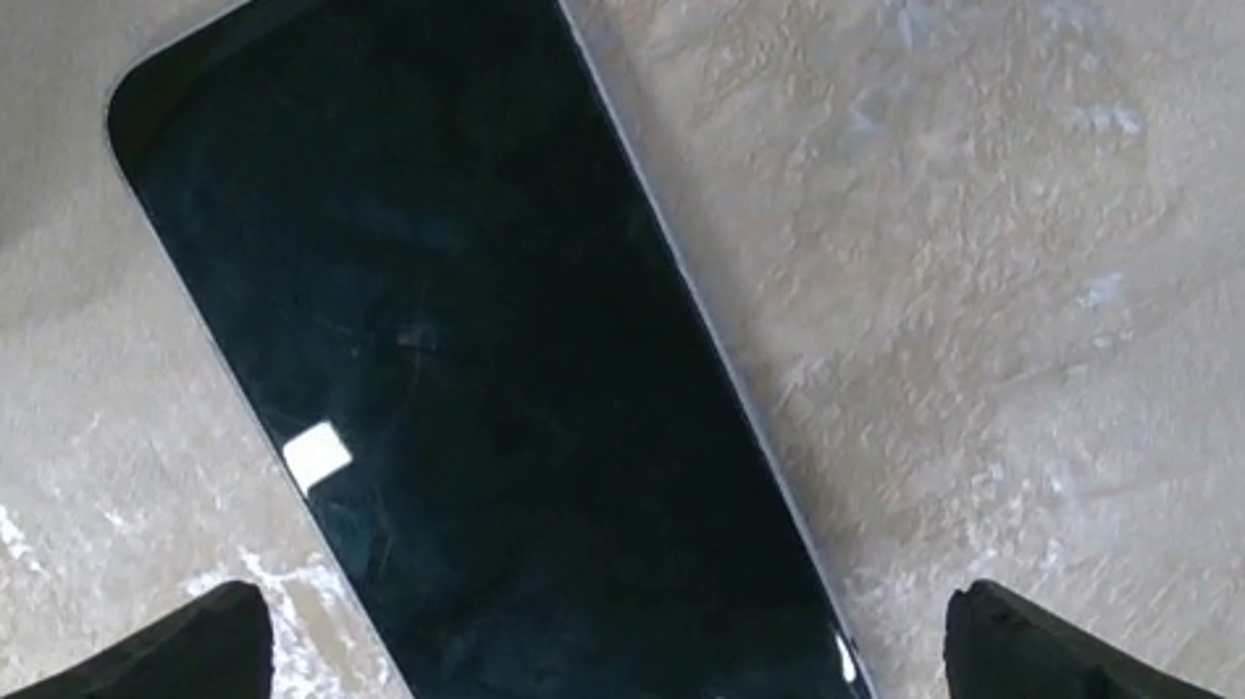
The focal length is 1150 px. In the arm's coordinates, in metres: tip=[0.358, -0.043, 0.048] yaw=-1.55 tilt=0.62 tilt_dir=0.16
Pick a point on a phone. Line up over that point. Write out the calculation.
Phone: at (484, 366)
Where the gripper would land: (632, 519)
Offset right in the image: about -0.023 m
Offset up in the image: about 0.024 m
Image right, in the arm's axes = (cos(yaw), sin(yaw)) = (cos(-1.55), sin(-1.55)) = (0.021, -1.000)
Image up, in the arm's axes = (-sin(yaw), cos(yaw)) = (1.000, 0.021)
Move = offset right * image right + offset up * image up = -0.023 * (0.021, -1.000) + 0.024 * (1.000, 0.021) = (0.024, 0.024) m
Goal = tip + move = (0.358, -0.043) + (0.024, 0.024) = (0.382, -0.019) m
Distance to move = sqrt(0.024^2 + 0.024^2) = 0.034 m
Lined up before moving (within 0.02 m)? 0.034 >= 0.02, so no
